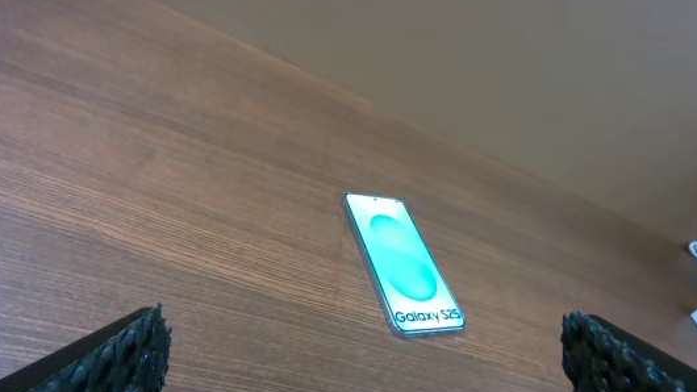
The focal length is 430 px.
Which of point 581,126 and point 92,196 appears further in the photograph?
point 581,126

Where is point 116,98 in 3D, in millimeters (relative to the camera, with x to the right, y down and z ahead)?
(-199, -84, 373)

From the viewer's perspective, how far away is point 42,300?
0.229 m

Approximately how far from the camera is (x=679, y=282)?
637mm

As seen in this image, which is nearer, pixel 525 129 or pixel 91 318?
pixel 91 318

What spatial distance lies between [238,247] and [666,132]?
67.9 centimetres

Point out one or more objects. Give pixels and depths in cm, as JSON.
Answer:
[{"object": "phone", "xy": [404, 263], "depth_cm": 36.5}]

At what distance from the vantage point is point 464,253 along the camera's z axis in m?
0.433

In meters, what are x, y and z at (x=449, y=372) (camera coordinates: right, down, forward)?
(0.074, 0.129, 0.309)

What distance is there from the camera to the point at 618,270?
56.7 centimetres

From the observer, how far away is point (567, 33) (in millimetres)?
546

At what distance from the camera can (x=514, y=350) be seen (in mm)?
358

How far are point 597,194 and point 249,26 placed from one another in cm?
62.8

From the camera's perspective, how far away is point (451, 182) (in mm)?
539

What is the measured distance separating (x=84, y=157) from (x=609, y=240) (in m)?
0.684

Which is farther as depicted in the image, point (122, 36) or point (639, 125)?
point (639, 125)

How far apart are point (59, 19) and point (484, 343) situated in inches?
19.47

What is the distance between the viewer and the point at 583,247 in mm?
571
